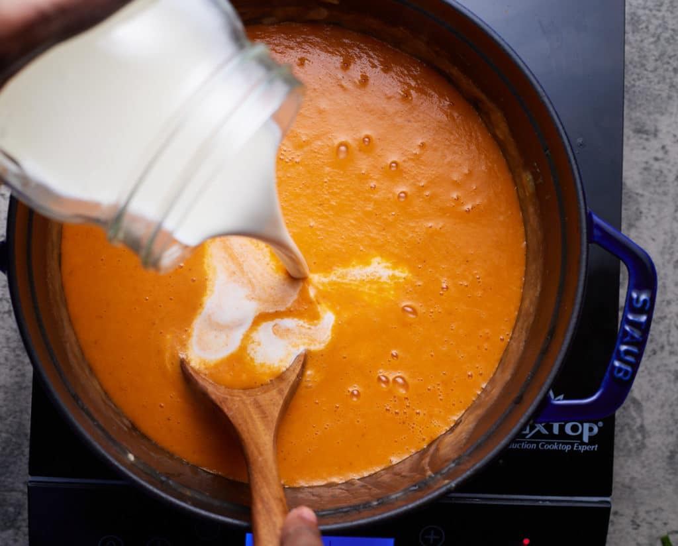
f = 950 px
Prompt: Depth estimate for the pot handle at pixel column 626, row 334, please.
Response: Approximately 41.9 centimeters

Prompt: Depth estimate for the creamy orange soup, please.
Response: Approximately 45.4 centimeters

Prompt: Depth estimate for the glass jar lip, please.
Response: Approximately 33.4 centimeters

Prompt: Depth estimate for the cooktop control panel, please.
Response: Approximately 47.7 centimeters

